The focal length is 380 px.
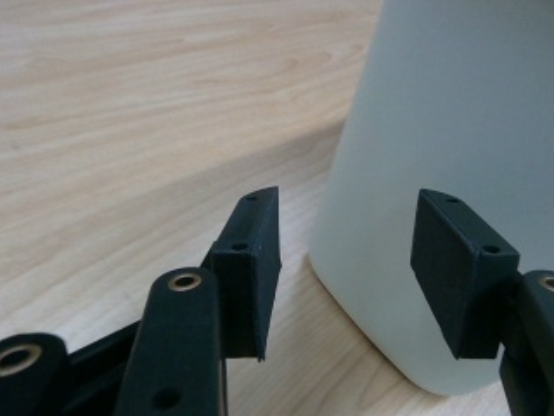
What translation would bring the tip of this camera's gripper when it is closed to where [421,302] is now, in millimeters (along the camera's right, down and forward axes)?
(30, 27, 17)

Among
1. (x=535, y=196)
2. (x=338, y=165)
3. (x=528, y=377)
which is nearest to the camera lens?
(x=528, y=377)

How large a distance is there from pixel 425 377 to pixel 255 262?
0.381 ft

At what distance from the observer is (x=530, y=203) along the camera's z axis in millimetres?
85

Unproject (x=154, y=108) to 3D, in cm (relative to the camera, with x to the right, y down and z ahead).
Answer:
(-7.8, -6.4, 25.0)

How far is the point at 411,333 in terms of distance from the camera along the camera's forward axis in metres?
0.146

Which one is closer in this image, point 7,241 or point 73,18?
point 7,241

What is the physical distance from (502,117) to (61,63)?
275 mm

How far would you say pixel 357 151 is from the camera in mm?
123

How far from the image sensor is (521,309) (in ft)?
0.212

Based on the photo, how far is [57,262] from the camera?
171 millimetres

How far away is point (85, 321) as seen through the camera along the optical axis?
0.513 ft

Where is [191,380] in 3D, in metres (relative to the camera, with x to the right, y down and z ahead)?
(-0.011, 0.023, 0.051)

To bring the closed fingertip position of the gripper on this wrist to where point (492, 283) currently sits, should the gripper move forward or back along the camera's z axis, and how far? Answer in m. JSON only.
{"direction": "back", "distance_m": 0.041}

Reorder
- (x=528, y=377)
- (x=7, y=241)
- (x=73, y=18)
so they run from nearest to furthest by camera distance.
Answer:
(x=528, y=377) < (x=7, y=241) < (x=73, y=18)

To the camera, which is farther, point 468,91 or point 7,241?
point 7,241

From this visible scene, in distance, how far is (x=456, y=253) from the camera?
7.6 centimetres

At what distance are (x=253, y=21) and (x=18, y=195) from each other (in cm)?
26.4

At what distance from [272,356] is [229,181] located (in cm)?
10.2

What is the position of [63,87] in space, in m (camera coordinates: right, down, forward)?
(-0.133, -0.076, 0.247)

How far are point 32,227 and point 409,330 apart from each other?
0.563 feet

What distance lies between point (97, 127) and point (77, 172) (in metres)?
0.038

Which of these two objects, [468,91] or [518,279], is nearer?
[518,279]

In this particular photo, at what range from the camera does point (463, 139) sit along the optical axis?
90 mm

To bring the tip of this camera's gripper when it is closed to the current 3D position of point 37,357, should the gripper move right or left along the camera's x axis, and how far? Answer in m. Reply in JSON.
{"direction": "left", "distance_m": 0.057}

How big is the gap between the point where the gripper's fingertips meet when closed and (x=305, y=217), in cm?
10.1

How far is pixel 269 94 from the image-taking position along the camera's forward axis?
28.5 centimetres
